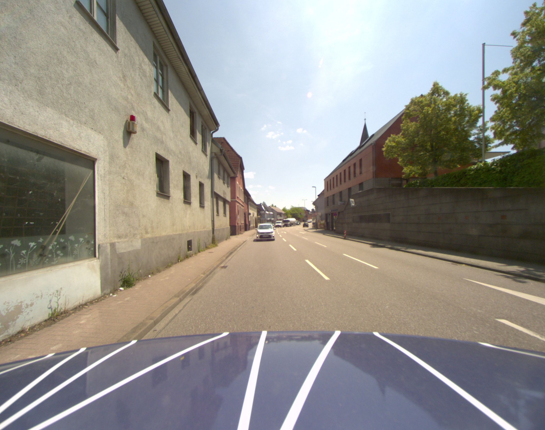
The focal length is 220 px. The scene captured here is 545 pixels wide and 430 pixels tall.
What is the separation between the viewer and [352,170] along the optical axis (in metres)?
28.4

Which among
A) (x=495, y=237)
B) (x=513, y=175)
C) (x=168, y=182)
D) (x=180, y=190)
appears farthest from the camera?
(x=513, y=175)

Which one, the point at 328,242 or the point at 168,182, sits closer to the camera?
the point at 168,182

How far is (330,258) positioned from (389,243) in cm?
842

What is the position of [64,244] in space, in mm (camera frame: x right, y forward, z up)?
(-3752, 3747, -524)

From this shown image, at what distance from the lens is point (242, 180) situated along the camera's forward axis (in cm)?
3137

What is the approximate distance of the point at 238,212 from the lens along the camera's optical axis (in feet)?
86.6

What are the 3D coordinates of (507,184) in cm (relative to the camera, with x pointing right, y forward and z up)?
(1102, 1072, 140)

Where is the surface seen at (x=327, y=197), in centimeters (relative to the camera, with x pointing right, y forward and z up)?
(985, 3968, 319)

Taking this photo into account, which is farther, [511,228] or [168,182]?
[511,228]

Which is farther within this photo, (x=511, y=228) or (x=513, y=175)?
(x=513, y=175)

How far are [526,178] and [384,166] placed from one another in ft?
44.4

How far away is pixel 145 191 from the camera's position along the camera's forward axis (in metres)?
5.72

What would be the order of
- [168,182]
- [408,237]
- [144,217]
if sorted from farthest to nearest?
[408,237]
[168,182]
[144,217]

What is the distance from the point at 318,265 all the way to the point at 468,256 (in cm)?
697

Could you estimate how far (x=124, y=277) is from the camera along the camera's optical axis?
4578 millimetres

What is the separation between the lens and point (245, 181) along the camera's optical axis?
109 ft

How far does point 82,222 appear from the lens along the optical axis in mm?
3778

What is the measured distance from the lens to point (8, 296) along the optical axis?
247 cm

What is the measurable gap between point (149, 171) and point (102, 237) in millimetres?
2496

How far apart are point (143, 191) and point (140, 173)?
447 millimetres

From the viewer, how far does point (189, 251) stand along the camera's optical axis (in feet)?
29.6

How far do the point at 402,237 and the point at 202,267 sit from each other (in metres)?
13.0
